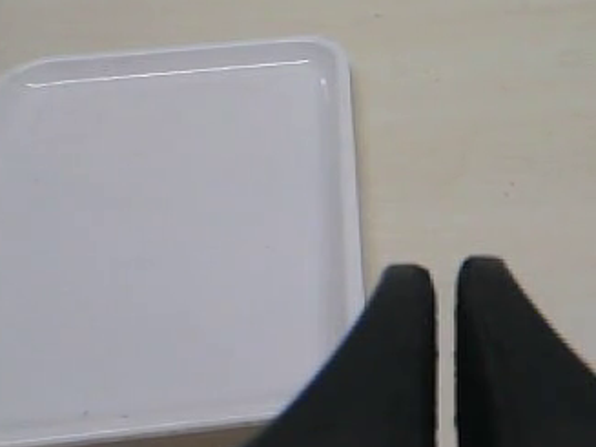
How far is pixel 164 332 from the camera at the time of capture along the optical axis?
0.376 meters

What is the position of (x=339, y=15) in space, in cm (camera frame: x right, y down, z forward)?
(2.5, -12.9, 55.1)

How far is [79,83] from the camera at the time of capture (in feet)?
1.713

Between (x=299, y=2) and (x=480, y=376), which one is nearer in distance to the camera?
(x=480, y=376)

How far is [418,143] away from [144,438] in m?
0.191

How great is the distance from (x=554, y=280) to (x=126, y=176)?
0.213 m

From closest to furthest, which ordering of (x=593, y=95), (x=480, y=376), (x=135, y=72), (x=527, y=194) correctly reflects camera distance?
(x=480, y=376) → (x=527, y=194) → (x=593, y=95) → (x=135, y=72)

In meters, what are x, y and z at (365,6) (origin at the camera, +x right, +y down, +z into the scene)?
(0.042, -0.136, 0.556)

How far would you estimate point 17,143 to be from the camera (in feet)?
1.590

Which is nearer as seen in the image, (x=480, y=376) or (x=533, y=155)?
(x=480, y=376)

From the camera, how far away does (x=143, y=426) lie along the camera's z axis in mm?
336

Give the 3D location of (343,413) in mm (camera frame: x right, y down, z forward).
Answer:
(4, 16, 80)

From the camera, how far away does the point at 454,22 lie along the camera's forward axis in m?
0.528

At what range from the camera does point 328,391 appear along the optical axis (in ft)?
0.278

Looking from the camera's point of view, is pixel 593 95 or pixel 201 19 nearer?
pixel 593 95

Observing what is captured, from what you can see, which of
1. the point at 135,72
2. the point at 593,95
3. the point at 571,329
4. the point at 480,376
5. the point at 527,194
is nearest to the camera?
the point at 480,376

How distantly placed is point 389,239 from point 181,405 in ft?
0.360

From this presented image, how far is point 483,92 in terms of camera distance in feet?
1.544

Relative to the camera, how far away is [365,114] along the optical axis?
46.8 cm

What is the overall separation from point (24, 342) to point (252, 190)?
11.6 centimetres

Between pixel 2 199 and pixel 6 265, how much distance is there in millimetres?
47

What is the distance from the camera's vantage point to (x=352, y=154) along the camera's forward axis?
0.428 m

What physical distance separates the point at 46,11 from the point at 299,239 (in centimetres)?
28.9
